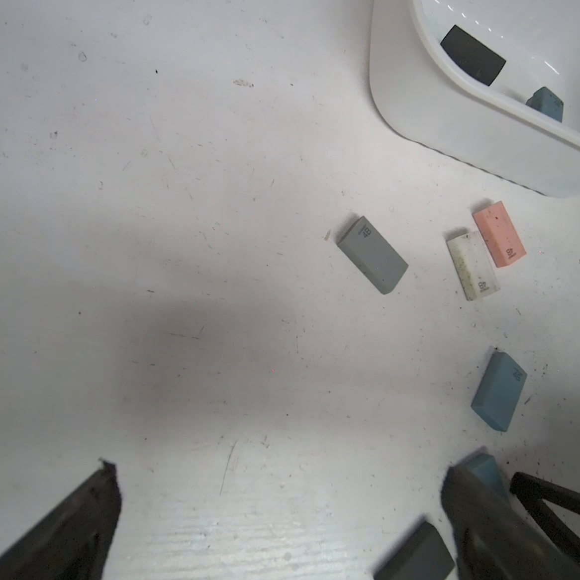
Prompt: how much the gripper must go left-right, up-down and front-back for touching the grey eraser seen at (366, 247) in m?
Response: The fingertips need to go 0.057 m right, 0.015 m up and 0.140 m forward.

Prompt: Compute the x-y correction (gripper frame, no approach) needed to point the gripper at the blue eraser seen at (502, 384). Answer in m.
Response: Aligning the claw with the blue eraser seen at (502, 384) in gripper coordinates takes 0.154 m right and 0.068 m down.

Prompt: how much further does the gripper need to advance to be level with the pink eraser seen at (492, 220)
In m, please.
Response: Around 0.188 m to go.

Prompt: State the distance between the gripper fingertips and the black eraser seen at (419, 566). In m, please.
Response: Distance is 0.151 m.

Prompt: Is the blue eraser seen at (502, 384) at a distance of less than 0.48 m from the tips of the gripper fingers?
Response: yes

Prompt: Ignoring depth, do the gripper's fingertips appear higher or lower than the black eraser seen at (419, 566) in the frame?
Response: In the frame, the gripper's fingertips appear higher than the black eraser seen at (419, 566).

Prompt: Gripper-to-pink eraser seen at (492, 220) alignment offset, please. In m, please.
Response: Correction is 0.165 m right and 0.018 m up.

